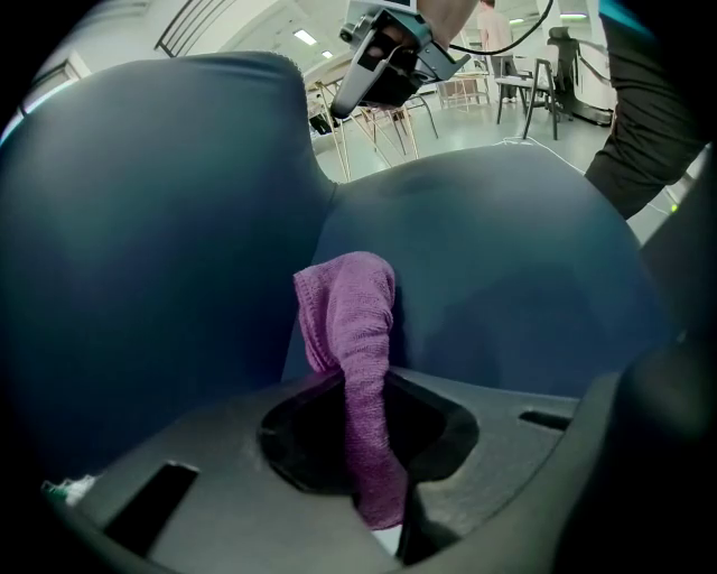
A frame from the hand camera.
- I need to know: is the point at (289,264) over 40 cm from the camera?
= No
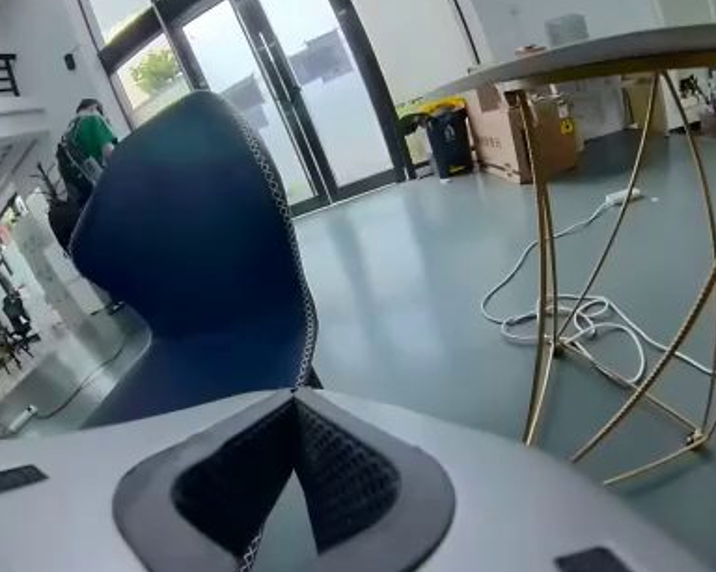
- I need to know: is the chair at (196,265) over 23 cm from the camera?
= Yes
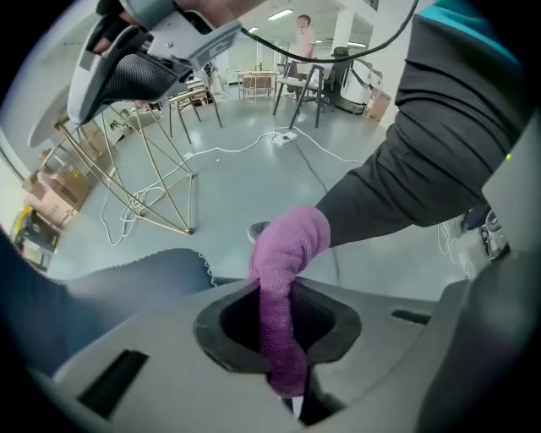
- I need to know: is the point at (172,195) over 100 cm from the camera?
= No
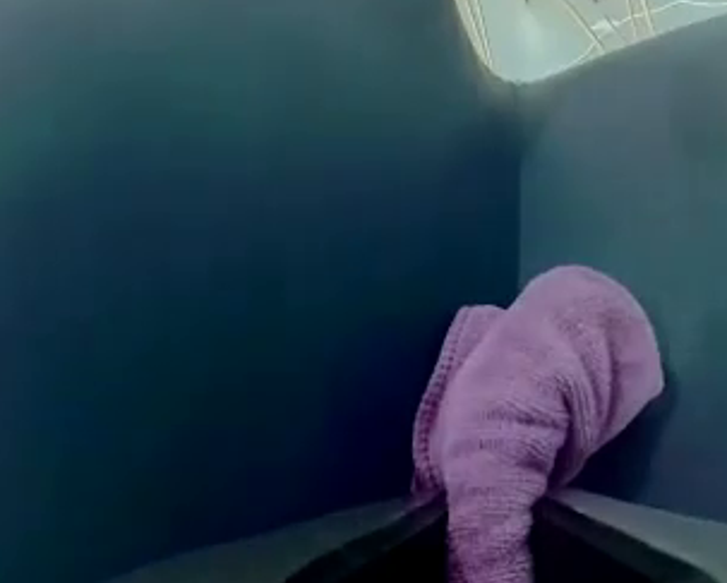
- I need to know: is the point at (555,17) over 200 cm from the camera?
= No
